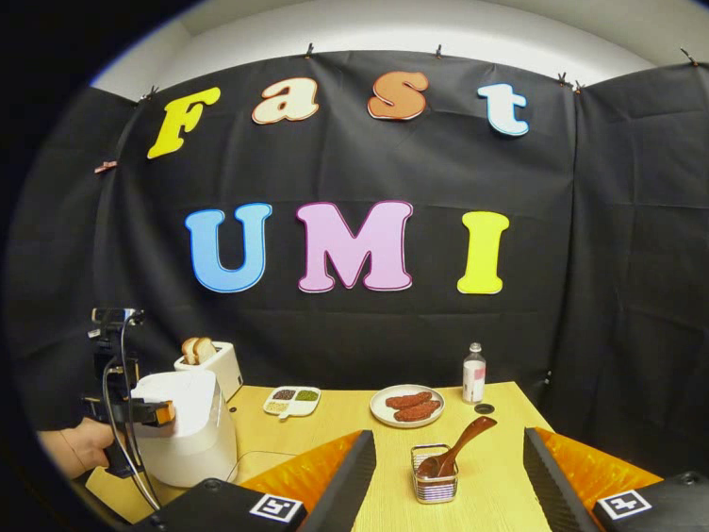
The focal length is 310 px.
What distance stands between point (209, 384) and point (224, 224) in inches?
23.86

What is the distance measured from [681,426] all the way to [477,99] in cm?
141.2

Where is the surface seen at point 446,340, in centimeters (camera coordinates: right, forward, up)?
(29.5, 92.9, -27.9)

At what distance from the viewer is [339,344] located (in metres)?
0.968

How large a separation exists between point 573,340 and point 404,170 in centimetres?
88.3

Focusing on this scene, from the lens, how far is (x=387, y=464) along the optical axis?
49.4cm

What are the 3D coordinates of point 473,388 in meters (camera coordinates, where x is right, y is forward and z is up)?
(0.293, 0.676, -0.359)

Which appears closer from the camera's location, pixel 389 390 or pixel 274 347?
pixel 389 390

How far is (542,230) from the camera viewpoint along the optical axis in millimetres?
894

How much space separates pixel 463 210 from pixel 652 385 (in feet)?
2.844

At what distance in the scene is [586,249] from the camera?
2.675 ft

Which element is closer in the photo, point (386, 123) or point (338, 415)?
point (338, 415)

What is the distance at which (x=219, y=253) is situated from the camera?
99.3cm

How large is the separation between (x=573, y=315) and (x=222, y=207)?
1.310m

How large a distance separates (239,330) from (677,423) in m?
1.421

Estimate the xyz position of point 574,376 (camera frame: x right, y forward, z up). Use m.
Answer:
(0.737, 0.769, -0.433)

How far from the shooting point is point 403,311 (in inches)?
37.04

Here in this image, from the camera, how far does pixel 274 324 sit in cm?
98.8

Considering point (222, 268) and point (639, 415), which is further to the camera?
point (222, 268)

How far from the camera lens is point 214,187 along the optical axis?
0.985 metres

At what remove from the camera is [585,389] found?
705 millimetres
